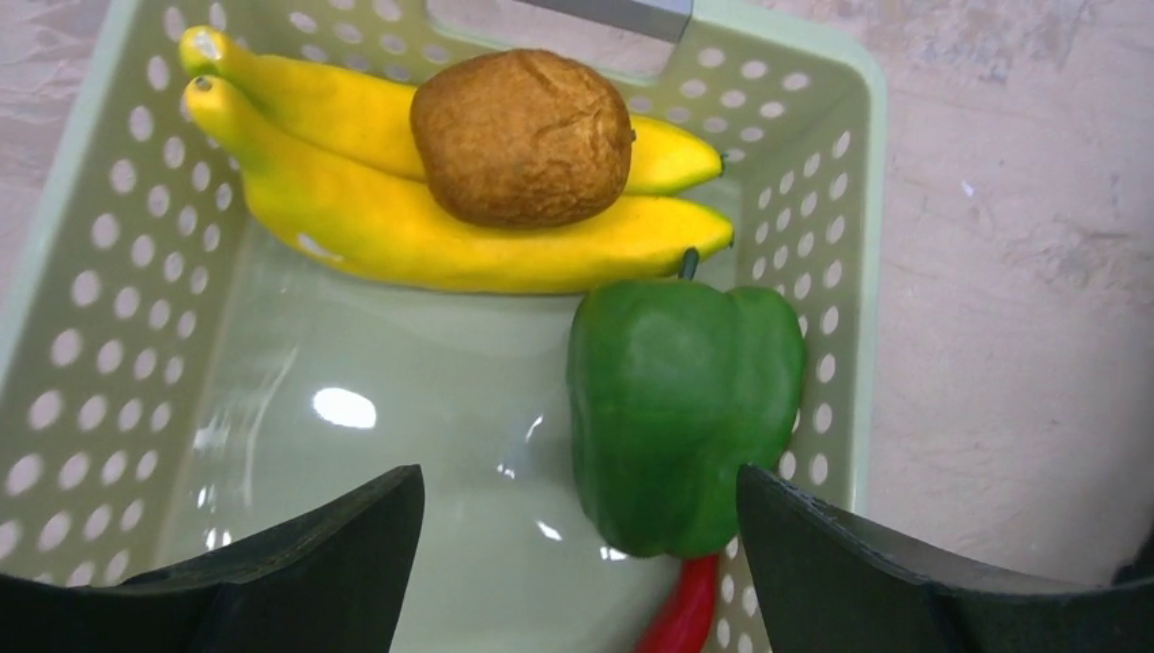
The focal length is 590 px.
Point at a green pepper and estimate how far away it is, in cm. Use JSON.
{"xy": [686, 353], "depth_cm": 16.8}
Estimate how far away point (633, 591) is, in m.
0.220
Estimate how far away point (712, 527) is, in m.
0.184
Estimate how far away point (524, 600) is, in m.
0.213
